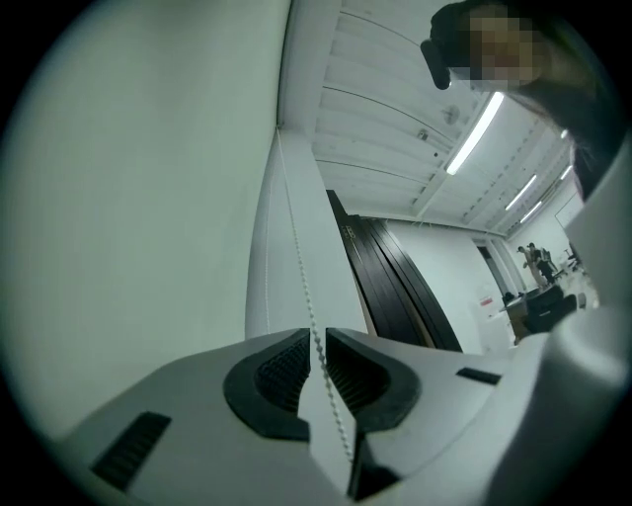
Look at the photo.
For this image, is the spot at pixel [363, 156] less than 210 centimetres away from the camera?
Yes.

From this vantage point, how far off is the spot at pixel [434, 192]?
186.1 centimetres.

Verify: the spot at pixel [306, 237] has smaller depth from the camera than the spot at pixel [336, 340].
No.

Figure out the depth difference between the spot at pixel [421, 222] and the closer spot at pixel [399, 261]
187.7 centimetres.

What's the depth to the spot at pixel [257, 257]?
30.8 centimetres.

